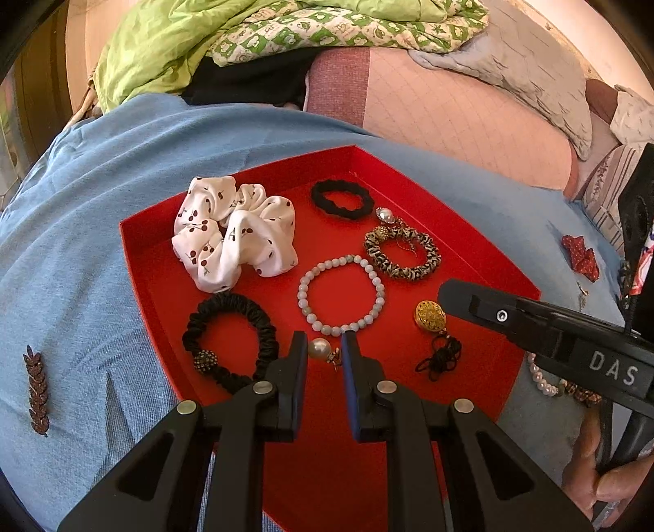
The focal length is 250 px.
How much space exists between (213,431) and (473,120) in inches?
22.69

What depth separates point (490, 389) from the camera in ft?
0.401

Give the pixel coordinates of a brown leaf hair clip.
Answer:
(37,393)

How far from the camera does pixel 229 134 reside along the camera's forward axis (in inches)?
11.11

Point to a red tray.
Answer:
(139, 262)

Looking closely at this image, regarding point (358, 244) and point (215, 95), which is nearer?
point (358, 244)

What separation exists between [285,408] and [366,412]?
0.086 ft

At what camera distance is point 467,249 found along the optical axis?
201 millimetres

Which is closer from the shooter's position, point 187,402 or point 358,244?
point 187,402

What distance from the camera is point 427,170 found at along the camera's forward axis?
0.321 meters

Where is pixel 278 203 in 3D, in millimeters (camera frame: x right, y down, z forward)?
(-33, -50, 171)

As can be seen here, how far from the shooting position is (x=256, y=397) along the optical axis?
7.4cm

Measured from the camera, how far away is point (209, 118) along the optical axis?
268 mm

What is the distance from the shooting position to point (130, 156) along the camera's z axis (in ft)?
0.687

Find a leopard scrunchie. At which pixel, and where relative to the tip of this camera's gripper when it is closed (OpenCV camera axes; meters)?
(403, 252), offset (0.065, -0.052, 0.069)

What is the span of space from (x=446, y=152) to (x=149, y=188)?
500 millimetres

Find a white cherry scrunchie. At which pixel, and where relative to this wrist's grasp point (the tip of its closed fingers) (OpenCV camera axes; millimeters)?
(233, 237), offset (-50, -55, 2)

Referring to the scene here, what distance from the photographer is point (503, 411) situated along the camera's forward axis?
12.5 centimetres

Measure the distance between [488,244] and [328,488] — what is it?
0.212 m

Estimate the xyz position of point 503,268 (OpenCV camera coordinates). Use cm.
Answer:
(15.5, -0.4, 17.8)

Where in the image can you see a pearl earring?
(321,350)

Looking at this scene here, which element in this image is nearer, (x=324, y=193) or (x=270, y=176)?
(x=270, y=176)

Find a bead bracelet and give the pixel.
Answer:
(341, 295)
